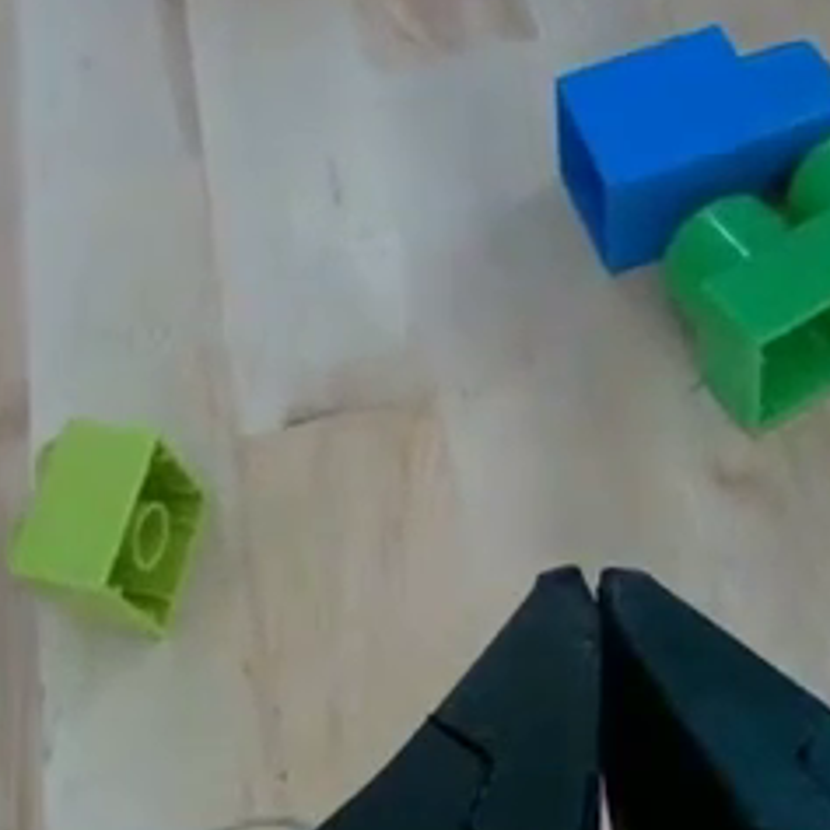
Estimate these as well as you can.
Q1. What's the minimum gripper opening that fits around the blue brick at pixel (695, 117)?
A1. 3.6 centimetres.

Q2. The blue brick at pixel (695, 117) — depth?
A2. 23.4 centimetres.

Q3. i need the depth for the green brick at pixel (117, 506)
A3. 20.8 centimetres.

